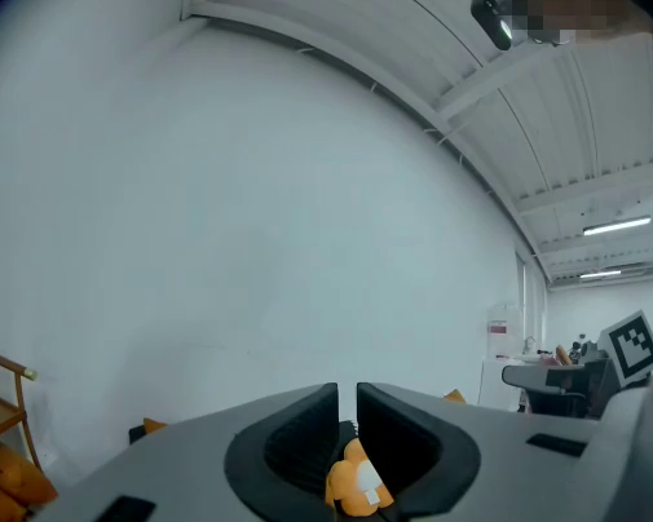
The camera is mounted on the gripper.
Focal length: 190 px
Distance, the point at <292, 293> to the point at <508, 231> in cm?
Roughly 305.2 cm
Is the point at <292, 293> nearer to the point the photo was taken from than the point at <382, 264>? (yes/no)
Yes
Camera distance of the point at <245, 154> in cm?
Roughly 71.4 cm
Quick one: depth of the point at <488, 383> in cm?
Roughly 105.3 cm
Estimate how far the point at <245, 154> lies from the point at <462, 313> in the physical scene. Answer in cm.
Roughly 151.4 cm
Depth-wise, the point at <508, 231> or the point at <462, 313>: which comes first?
The point at <462, 313>
